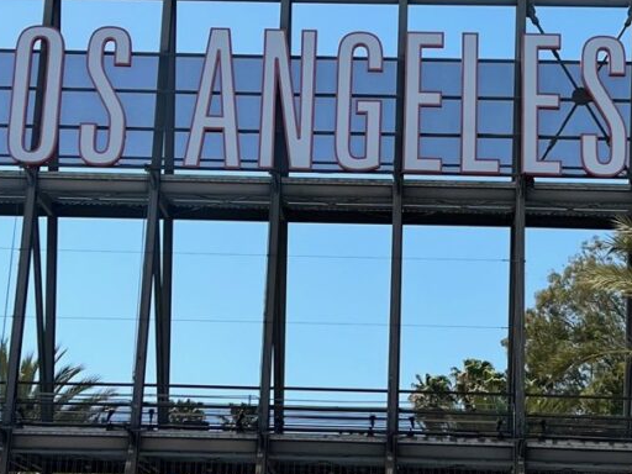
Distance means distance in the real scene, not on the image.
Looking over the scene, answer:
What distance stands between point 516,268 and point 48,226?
40.2 ft

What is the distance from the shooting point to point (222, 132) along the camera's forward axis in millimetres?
36163

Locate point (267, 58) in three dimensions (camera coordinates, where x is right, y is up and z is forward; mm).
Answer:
(-1220, 4489, 36521)

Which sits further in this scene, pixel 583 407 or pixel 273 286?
pixel 583 407

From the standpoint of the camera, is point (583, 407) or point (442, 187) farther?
point (583, 407)

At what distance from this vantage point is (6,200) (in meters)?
37.3

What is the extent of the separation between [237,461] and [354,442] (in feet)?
9.18

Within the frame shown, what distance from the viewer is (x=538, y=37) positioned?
119ft

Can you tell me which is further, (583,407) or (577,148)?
(583,407)

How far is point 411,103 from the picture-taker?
118 feet

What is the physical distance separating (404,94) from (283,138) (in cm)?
324

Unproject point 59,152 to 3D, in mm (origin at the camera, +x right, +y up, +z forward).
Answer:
(-6337, 2102, 36234)

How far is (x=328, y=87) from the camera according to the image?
36.6 meters

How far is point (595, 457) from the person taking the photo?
110 feet

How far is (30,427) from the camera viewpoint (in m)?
34.4

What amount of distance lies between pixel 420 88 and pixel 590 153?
179 inches

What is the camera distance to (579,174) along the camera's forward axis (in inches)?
1378

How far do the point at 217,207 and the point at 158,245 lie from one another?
6.69ft

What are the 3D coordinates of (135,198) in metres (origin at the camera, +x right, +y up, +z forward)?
(-4.50, 0.98, 36.41)

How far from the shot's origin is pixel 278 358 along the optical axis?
119 feet

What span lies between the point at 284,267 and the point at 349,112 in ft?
13.8
